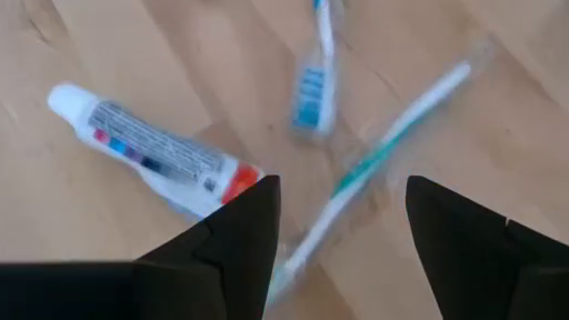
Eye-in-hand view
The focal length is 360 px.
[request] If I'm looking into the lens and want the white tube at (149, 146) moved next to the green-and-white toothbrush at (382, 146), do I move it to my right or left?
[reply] left
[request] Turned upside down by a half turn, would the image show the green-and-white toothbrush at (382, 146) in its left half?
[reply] yes
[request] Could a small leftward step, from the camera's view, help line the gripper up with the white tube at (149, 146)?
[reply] yes
